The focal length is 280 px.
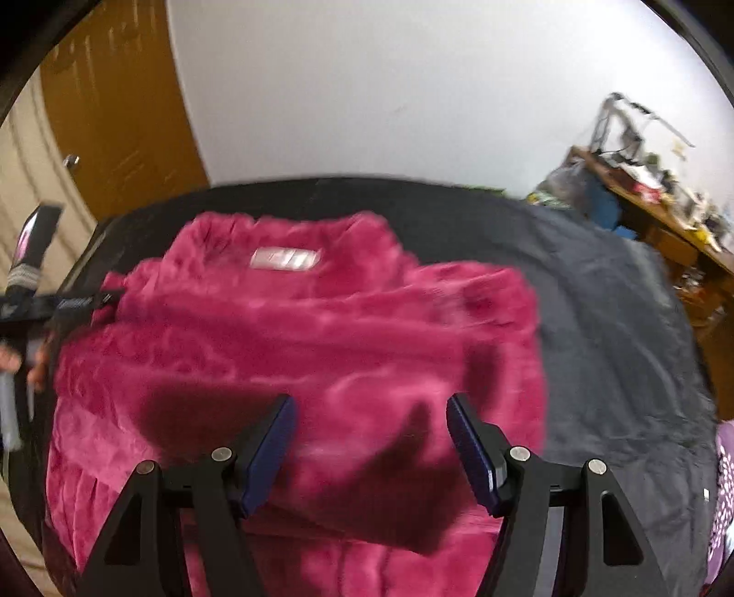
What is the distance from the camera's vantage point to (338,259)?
0.724ft

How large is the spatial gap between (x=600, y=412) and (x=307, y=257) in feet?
1.021

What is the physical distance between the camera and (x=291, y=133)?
1.276 m

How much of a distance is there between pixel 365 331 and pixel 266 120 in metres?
1.619

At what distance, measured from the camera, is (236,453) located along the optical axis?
0.246 ft

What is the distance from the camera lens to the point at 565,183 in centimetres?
108.1

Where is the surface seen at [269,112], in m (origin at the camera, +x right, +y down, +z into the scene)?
(-0.540, -1.122, 1.172)

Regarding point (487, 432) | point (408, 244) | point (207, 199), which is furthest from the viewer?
point (207, 199)

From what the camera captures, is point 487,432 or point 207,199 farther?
point 207,199

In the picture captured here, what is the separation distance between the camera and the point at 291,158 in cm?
141.1

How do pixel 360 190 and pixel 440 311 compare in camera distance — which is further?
pixel 360 190

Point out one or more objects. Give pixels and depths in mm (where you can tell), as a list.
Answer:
- fluffy magenta fleece garment (297,349)
- black cloth-covered table (610,349): 223 mm
- cluttered wooden desk (665,230)

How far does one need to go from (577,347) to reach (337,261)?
244mm

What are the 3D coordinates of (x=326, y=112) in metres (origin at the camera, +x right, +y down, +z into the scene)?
(-0.217, -1.053, 1.162)

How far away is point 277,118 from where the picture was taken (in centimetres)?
120.3

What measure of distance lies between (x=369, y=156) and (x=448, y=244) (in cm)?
130.7

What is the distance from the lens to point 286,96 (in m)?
1.089

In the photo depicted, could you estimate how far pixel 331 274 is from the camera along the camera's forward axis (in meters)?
0.221
